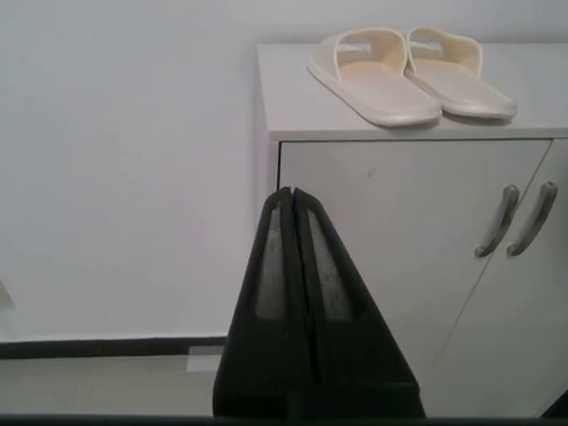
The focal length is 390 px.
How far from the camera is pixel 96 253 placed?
2.097 feet

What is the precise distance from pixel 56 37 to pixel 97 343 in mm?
587

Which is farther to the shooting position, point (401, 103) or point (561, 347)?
point (561, 347)

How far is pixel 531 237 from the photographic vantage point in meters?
0.370

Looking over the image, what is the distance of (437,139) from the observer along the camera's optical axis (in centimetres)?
30.3

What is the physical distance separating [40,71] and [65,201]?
19.5 centimetres

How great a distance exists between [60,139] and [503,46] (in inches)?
23.57

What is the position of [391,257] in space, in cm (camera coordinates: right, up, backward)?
(10.0, -4.2, -37.5)

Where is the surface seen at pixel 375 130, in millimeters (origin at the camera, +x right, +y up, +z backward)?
(66, 60, -290)

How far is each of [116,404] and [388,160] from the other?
0.731m

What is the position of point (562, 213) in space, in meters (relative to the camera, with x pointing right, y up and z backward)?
(0.255, -0.001, -0.370)

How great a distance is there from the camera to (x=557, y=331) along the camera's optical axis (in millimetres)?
494

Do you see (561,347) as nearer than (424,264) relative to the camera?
No

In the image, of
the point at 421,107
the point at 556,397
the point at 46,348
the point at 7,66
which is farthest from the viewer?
the point at 46,348

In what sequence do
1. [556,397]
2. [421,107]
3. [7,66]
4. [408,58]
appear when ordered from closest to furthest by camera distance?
[421,107], [408,58], [7,66], [556,397]

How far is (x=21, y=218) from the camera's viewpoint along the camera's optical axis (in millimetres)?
581

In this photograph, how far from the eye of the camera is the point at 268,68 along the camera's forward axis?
391 mm

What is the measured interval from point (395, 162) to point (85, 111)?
0.412 m

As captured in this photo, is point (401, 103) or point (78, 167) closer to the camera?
point (401, 103)

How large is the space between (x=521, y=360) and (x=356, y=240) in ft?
1.152

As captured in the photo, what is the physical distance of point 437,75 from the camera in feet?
1.138

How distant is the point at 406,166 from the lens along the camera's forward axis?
0.313 metres

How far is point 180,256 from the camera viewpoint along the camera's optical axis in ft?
2.163
